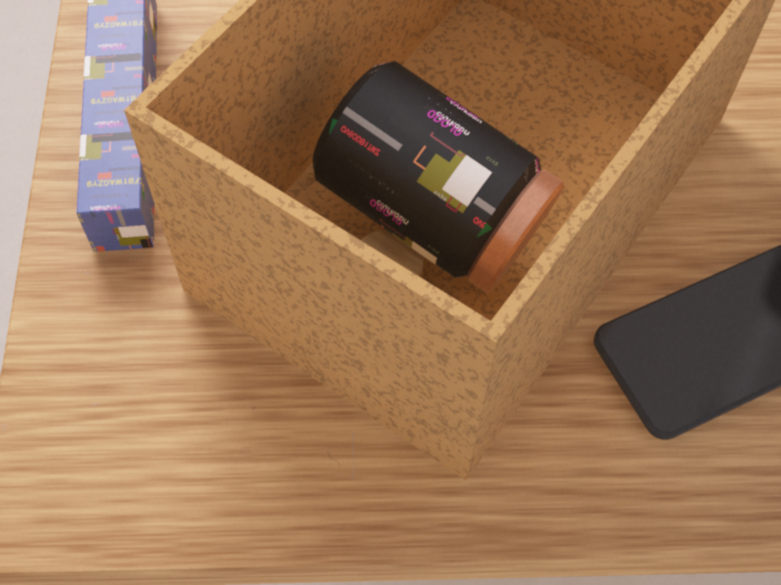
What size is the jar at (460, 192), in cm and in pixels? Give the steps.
Real span ≈ 12.2 cm
Edges: (336, 107), (529, 240)
Apparent span = √((529 - 336)² + (240 - 107)²) = 234 px
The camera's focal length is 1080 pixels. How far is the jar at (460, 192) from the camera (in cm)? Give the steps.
Distance = focal length × real span / apparent span = 1080 × 12.2 / 234 = 56.3 cm
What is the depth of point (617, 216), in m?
0.535
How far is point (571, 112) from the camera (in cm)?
70.1
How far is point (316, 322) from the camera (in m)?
0.542
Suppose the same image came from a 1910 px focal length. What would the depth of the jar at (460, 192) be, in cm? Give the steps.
Distance = focal length × real span / apparent span = 1910 × 12.2 / 234 = 99.6 cm
